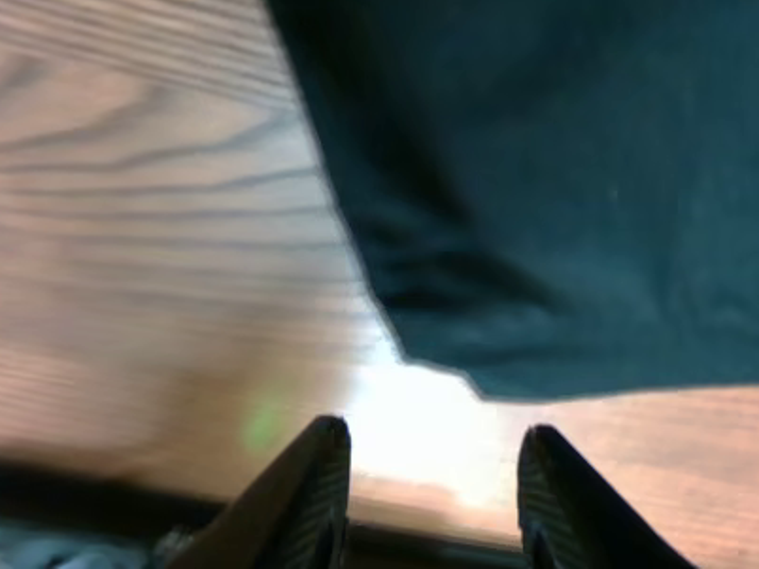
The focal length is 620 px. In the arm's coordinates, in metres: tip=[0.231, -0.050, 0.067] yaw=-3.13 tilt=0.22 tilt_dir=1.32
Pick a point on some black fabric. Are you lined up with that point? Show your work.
Black fabric: pixel (673, 99)
Spot straight below the gripper: (453, 171)
Gap right in the picture: about 0.049 m
Gap up in the picture: about 0.022 m
Picture right, in the arm's axes = (cos(yaw), sin(yaw)) = (cos(-3.13), sin(-3.13)) = (-1.000, -0.012)
Picture up, in the arm's axes = (-sin(yaw), cos(yaw)) = (0.012, -1.000)
Move = gap right * picture right + gap up * picture up = 0.049 * (-1.000, -0.012) + 0.022 * (0.012, -1.000) = (-0.049, -0.023) m
Target = tip + move = (0.231, -0.050) + (-0.049, -0.023) = (0.182, -0.073) m
Length of the move = sqrt((-0.049)^2 + (-0.023)^2) = 0.054 m
Lined up (within 0.02 m)? 0.054 >= 0.02, so no
